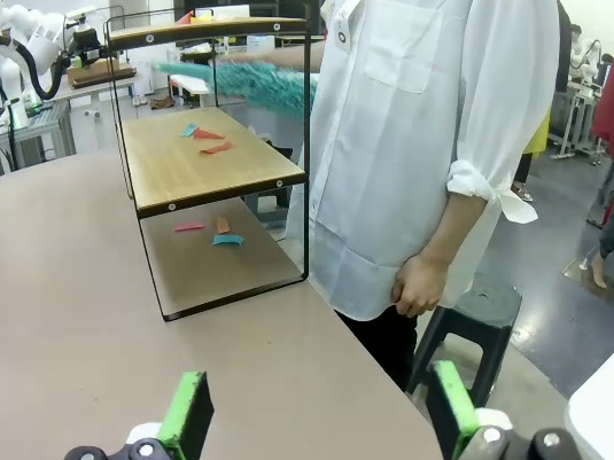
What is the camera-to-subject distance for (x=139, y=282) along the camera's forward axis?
567mm

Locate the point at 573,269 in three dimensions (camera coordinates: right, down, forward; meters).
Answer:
(1.523, 0.198, 2.014)

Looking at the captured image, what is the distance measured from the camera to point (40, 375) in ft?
1.319

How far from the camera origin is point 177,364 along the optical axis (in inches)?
17.30

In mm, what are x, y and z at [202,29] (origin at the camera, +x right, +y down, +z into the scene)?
(-100, -197, 362)

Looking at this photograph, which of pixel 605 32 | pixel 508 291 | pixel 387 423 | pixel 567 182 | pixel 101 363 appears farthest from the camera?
pixel 605 32

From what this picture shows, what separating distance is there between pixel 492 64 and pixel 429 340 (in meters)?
0.990

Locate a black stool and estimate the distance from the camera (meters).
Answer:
(468,318), 1.181 meters

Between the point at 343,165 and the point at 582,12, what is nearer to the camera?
the point at 343,165

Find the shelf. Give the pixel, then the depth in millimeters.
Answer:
(204, 162), 530 millimeters

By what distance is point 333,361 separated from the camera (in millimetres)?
451

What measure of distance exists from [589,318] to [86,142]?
3838mm

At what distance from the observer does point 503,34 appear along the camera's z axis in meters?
0.470

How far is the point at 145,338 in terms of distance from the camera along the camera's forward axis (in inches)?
18.48

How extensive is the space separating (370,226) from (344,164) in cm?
11.5

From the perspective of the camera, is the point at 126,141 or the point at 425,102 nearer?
the point at 425,102

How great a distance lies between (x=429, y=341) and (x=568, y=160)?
139.55 inches

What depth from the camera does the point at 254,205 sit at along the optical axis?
2.362m

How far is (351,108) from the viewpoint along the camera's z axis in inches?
26.41
